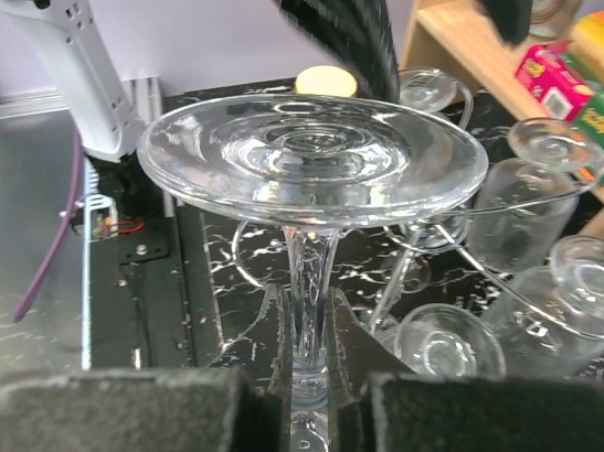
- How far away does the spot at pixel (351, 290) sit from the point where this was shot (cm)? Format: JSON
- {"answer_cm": 60.2}
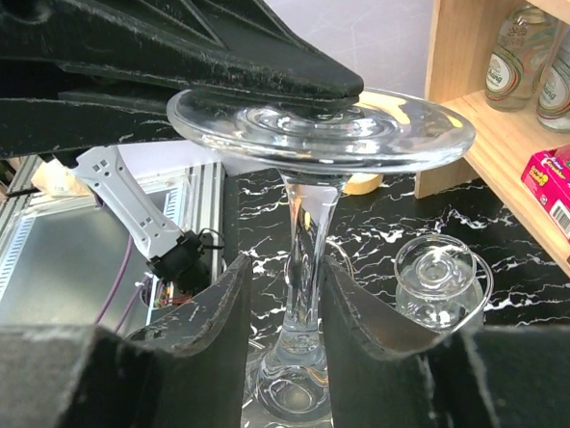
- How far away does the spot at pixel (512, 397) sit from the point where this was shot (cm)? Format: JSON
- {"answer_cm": 3.0}
